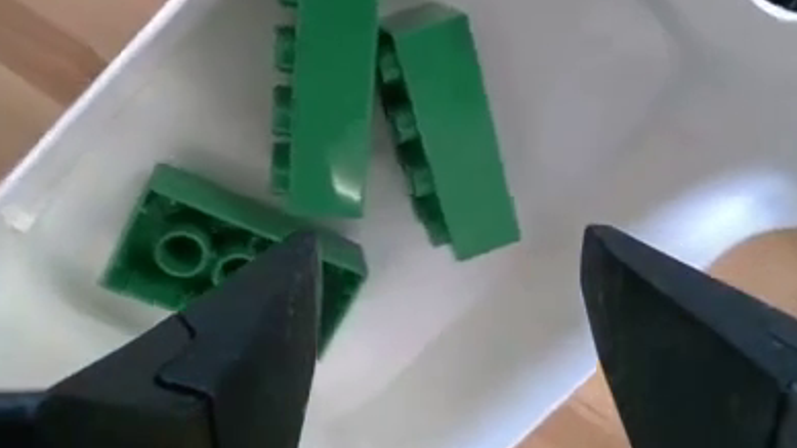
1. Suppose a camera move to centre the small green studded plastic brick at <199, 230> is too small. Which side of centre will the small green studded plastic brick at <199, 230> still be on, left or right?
Left
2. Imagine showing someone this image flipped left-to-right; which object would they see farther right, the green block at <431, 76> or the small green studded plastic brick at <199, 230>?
The small green studded plastic brick
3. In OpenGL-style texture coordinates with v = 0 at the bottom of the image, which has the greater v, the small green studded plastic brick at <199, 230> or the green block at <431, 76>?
The green block
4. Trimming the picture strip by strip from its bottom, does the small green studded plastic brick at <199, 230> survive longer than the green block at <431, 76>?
No
